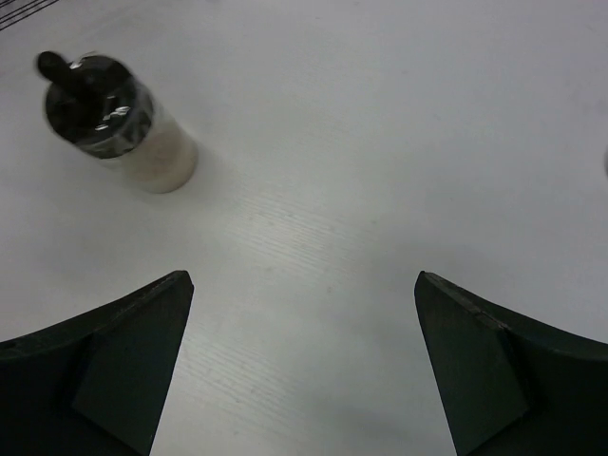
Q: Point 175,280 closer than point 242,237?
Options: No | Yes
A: Yes
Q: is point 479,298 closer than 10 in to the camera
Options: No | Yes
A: Yes
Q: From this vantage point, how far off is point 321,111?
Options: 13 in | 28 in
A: 13 in
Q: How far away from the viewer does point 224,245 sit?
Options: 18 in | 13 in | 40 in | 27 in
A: 13 in
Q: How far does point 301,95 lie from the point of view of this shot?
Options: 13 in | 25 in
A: 13 in
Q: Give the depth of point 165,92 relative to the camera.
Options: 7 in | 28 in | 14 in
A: 14 in
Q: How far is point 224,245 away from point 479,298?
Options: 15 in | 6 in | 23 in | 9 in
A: 9 in
